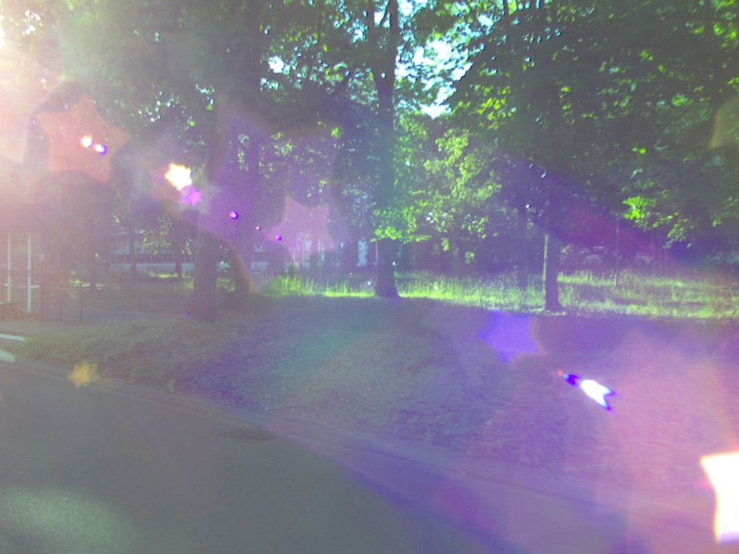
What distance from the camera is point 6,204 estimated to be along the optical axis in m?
22.7

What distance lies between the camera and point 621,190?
44.7ft

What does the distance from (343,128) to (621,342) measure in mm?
7558

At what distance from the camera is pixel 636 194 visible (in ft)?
46.6

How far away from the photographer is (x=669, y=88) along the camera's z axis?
900 cm

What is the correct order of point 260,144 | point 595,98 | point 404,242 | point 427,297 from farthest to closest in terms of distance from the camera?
point 427,297
point 404,242
point 260,144
point 595,98

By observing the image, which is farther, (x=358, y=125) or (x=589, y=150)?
(x=358, y=125)

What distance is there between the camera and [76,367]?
9.36m

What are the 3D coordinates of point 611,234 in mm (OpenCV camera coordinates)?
(13266, -2302, 37374)

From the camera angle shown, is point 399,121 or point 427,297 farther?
point 427,297

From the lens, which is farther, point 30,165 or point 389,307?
point 30,165

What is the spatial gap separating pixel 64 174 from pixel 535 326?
695 inches

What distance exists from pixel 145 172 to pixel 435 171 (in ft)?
72.8

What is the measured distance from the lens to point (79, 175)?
2398 centimetres

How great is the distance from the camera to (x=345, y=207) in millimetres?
16751

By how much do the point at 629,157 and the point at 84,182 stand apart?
837 inches

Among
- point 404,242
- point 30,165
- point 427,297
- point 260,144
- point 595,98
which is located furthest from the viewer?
point 30,165

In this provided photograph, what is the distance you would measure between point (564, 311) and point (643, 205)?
110 inches

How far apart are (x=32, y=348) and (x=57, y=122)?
12767 mm

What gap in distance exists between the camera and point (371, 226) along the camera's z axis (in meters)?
19.5

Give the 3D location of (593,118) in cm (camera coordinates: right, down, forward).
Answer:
(316, -220, 959)

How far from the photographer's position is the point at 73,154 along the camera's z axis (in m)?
20.6

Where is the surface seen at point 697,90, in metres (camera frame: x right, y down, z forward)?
(4.49, -2.50, 9.35)
